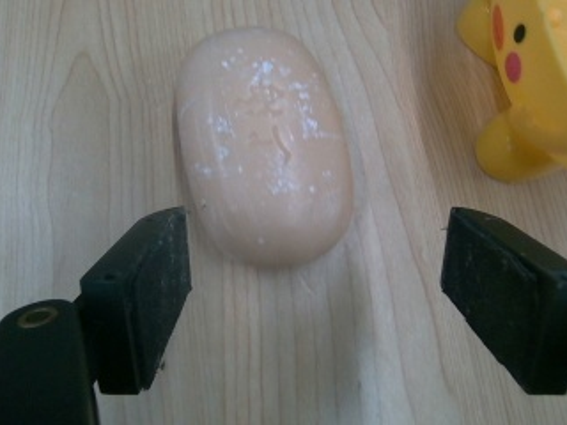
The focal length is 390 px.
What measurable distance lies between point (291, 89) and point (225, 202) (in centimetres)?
4.4

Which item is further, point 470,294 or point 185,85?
point 185,85

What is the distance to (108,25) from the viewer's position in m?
0.162

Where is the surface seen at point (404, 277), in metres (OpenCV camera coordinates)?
(0.047, 0.025, 0.148)

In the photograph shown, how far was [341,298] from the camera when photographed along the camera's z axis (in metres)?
0.144

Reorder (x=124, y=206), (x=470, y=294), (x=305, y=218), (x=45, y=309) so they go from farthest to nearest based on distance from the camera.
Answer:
(x=124, y=206) → (x=305, y=218) → (x=470, y=294) → (x=45, y=309)

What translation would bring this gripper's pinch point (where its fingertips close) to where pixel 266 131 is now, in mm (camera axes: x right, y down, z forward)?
(-15, -33, 14)

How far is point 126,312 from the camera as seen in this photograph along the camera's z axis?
0.222 ft

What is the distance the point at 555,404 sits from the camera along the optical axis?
0.136 meters

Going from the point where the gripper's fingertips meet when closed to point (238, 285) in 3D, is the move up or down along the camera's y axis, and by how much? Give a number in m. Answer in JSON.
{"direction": "down", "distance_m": 0.021}

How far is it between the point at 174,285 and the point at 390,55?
0.454 feet

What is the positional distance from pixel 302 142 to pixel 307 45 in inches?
2.56

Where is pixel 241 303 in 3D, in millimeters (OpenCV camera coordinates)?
(-15, 33, 141)

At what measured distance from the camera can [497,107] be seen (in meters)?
0.168

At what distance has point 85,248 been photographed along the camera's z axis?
0.463 feet

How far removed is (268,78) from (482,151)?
9.3 cm

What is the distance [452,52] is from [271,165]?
0.360 feet

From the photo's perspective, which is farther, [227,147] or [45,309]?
[227,147]

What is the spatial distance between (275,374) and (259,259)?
0.043 meters

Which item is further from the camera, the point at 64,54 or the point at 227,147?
the point at 64,54

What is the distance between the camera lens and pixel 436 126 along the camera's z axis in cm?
16.4

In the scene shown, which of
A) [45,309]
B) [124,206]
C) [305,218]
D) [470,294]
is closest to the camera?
[45,309]

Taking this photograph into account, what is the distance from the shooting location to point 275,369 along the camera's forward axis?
0.137m

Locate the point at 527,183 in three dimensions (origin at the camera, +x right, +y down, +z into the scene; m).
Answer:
(0.104, -0.012, 0.162)

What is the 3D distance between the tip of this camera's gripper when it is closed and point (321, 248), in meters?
0.020

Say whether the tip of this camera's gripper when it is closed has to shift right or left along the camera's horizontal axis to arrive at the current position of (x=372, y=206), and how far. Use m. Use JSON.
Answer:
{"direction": "right", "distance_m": 0.026}

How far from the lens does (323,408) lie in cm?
13.5
